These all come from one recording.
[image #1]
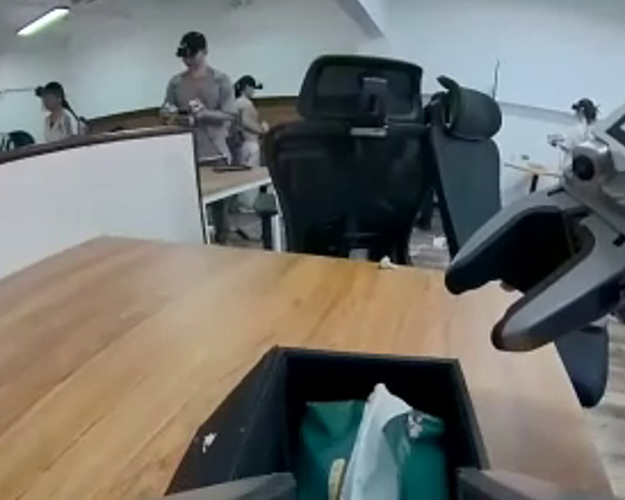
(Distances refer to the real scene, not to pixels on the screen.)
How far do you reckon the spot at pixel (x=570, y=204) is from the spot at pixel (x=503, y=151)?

432.4 cm

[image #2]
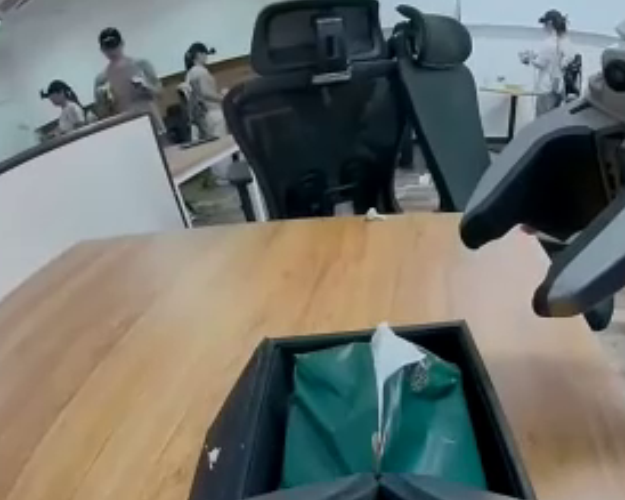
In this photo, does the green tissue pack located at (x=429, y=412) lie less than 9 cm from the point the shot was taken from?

no

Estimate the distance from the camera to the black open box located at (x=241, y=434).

About 15.1 cm.

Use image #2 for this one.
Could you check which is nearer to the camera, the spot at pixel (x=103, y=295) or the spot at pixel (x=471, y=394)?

That would be the spot at pixel (x=471, y=394).

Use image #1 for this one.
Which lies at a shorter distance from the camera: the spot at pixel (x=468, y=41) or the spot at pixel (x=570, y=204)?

It looks like the spot at pixel (x=570, y=204) is nearer.

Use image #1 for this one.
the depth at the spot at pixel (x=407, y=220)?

It's roughly 108.4 cm from the lens.

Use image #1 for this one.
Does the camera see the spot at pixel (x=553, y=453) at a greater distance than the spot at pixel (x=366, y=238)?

no

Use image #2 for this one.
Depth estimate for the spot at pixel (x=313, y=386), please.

Approximately 14.2 cm.

